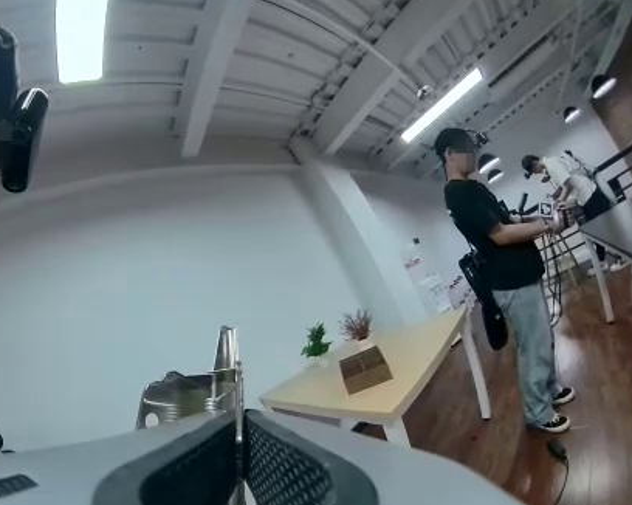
From the look of it, the box @ 364,369 is 3.0 feet from the camera.
The pale wooden table @ 432,343 and the box @ 364,369 sit about 1.2 feet from each other.
Between the pale wooden table @ 432,343 and point 366,89, the greater distance from the camera belongs to point 366,89.
Between point 182,318 and point 267,262, the distance is 2.7 feet.
In camera coordinates, point 182,318 has a depth of 4.1 feet.
